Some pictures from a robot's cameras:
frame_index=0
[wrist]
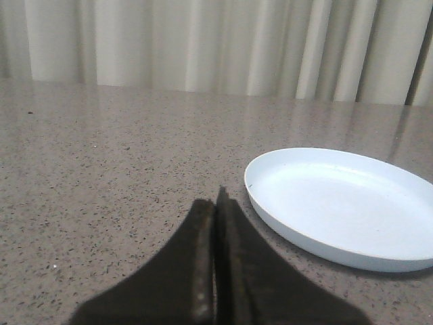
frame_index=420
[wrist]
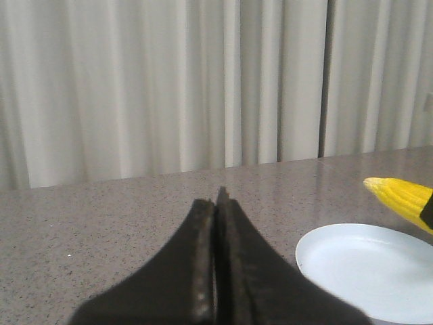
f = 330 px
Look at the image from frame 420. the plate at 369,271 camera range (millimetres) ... 404
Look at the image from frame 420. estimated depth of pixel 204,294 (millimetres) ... 63
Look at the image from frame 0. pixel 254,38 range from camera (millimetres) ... 678
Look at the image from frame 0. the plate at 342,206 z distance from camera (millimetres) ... 310
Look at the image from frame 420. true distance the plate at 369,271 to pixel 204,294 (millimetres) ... 407
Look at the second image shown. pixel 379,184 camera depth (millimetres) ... 443
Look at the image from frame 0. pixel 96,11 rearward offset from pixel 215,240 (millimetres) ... 536
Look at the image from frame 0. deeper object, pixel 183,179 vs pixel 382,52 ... pixel 382,52
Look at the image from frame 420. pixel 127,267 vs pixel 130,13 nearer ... pixel 127,267
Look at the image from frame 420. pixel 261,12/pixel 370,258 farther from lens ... pixel 261,12
